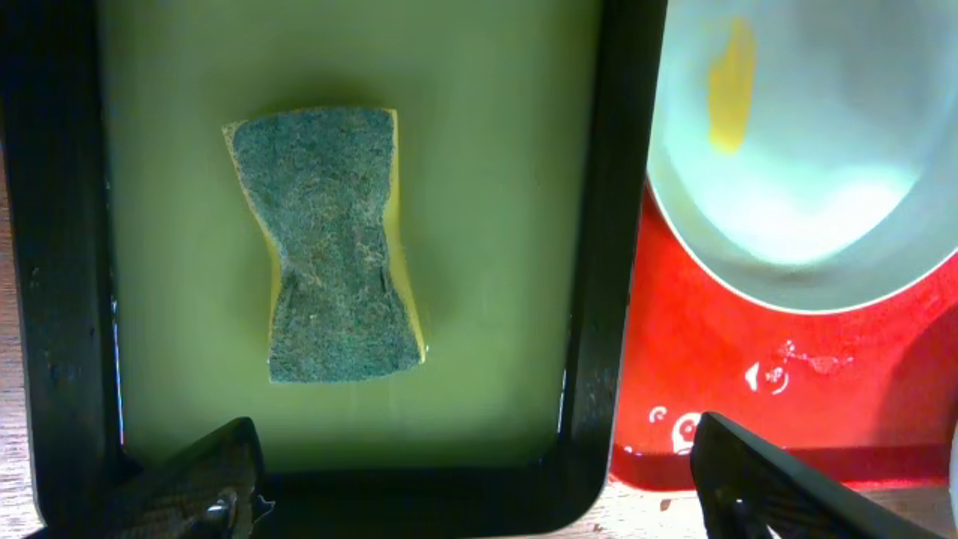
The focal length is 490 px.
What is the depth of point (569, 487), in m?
0.195
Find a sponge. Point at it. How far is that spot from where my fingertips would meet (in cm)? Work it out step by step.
Where the fingertips would meet: at (475, 442), depth ~ 9.5 cm
Sponge: at (333, 246), depth ~ 16.1 cm
Forward = object depth - fingertip depth = 16.1 - 9.5 = 6.6 cm
Right of the fingertips ~ -4.8 cm
Down from the fingertips ~ -4.2 cm
Distance = sqrt(forward**2 + right**2 + down**2) = sqrt(6.6**2 + (-4.8)**2 + (-4.2)**2) = 9.2 cm
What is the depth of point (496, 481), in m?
0.207
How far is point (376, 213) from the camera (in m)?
0.162
